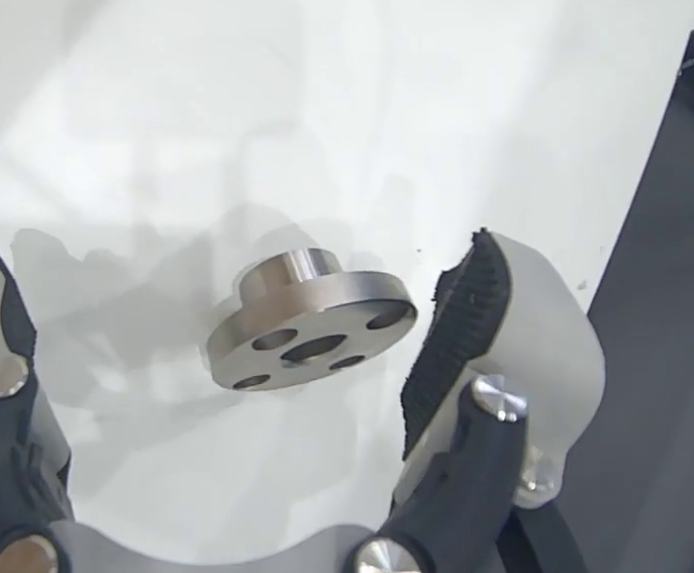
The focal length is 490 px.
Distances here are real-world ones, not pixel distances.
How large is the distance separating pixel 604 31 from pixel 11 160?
207 mm

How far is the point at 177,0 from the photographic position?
0.127 meters

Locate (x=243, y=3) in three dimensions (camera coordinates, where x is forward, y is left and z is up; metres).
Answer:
(0.135, 0.031, 0.085)

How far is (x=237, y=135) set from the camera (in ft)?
0.462

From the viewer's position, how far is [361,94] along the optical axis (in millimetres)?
155

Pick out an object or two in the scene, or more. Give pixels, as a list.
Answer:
- round metal flange [311, 331]

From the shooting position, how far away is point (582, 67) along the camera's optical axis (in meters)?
0.185

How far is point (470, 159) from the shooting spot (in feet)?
0.569

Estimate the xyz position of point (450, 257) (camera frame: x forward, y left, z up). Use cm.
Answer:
(17.7, -3.2, 1.0)

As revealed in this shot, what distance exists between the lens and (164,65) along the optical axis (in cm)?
12.8

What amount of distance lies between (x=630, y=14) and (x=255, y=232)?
16.3cm

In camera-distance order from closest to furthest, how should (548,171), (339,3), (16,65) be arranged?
1. (16,65)
2. (339,3)
3. (548,171)

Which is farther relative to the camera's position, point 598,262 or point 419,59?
point 598,262

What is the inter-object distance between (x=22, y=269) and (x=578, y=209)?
19.0 centimetres

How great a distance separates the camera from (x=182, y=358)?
145mm

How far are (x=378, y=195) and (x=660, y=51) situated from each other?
12.8cm

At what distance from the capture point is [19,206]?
0.117m
